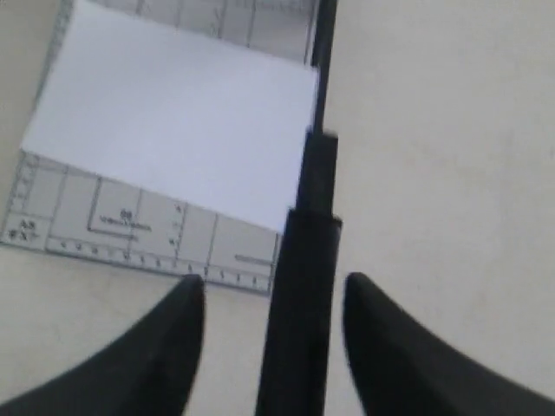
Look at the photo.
[request] How far am I from the paper @ 174,147, measured at the fingertips (mm)? Roughly is fine.
[reply] 186 millimeters.
